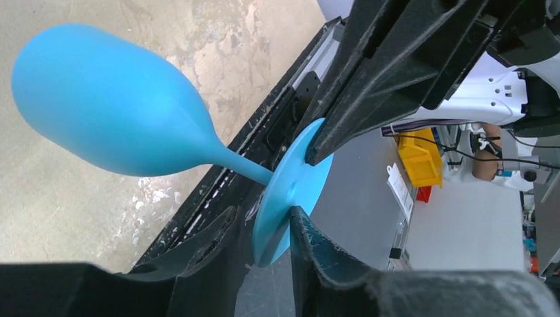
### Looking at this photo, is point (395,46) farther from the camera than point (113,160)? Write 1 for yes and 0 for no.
0

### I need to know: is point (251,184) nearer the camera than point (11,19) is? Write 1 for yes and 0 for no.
0

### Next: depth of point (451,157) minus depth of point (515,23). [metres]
Close to 1.097 meters.

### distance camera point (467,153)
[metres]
1.229 meters from the camera.

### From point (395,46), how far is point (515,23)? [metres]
It's about 0.153 meters.

